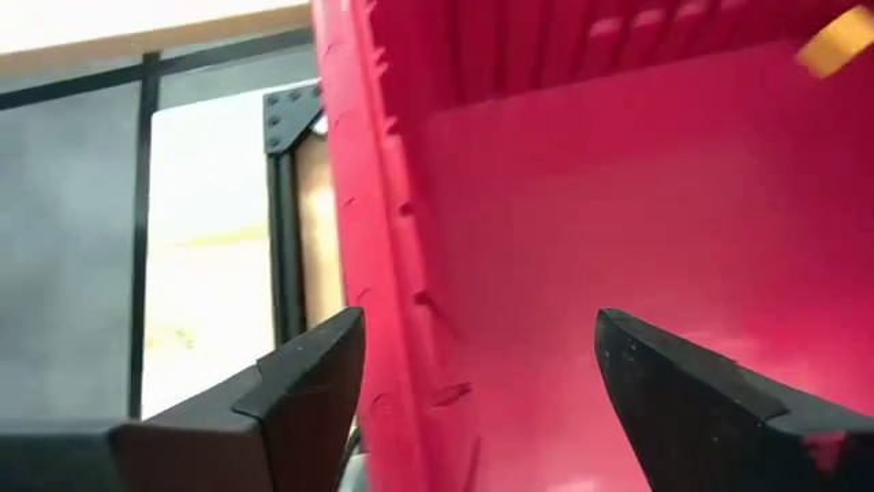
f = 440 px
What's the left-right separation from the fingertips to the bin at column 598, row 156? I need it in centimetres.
11.1 centimetres to the right

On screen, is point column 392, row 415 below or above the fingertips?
below

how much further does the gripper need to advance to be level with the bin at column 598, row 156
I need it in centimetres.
about 25.0 centimetres

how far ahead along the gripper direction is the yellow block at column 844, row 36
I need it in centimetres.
about 28.0 centimetres

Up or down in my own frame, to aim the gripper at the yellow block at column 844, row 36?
up

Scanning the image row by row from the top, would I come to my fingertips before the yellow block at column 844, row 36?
no

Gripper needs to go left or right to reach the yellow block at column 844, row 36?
right

